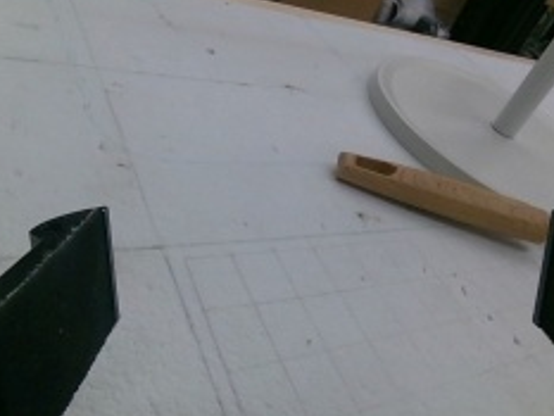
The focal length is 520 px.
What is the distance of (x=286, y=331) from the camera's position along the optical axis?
0.19 metres

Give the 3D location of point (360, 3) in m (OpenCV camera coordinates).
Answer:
(0.297, -0.731, 1.847)

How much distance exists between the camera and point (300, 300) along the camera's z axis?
0.20 meters

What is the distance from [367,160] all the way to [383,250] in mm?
55

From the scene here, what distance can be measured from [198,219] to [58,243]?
13.7 cm

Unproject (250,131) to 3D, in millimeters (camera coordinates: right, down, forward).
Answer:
(-14, -41, 282)

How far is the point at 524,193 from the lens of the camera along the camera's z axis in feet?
1.06

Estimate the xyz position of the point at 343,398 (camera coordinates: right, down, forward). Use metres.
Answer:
(0.022, 0.064, 0.174)

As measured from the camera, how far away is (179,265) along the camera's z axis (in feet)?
0.63

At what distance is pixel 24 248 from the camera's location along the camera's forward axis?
173mm

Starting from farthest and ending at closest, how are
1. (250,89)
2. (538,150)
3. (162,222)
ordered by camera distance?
1. (538,150)
2. (250,89)
3. (162,222)

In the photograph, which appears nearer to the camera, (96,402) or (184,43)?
(96,402)

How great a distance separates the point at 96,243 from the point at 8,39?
227mm

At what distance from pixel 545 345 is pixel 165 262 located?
0.574 feet

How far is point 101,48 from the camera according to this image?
291 millimetres

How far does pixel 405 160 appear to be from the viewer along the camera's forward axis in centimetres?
32.2

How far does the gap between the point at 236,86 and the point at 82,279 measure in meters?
0.25

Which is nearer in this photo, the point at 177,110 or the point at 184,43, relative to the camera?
the point at 177,110

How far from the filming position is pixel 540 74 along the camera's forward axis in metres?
0.36

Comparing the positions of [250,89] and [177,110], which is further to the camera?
[250,89]

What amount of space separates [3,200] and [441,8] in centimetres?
282.9

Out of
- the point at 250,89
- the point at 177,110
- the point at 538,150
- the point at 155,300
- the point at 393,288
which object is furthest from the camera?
the point at 538,150

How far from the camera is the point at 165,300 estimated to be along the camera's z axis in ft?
0.58
